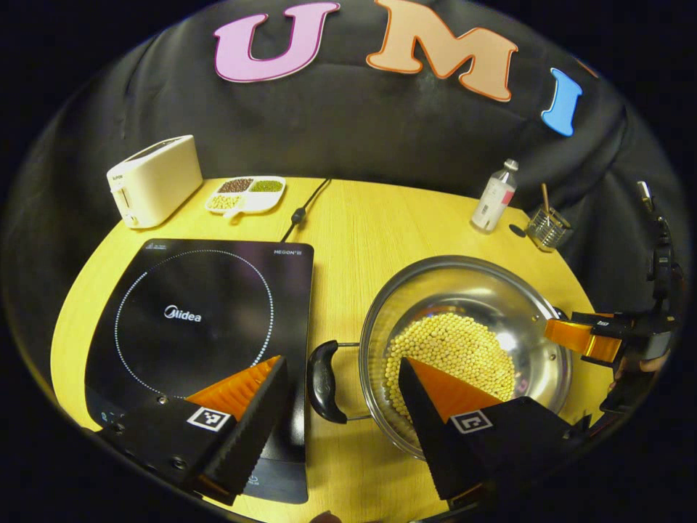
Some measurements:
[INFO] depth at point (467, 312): 27.0 cm
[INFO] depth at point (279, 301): 23.0 cm
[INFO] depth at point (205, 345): 17.6 cm
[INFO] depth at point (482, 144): 44.8 cm
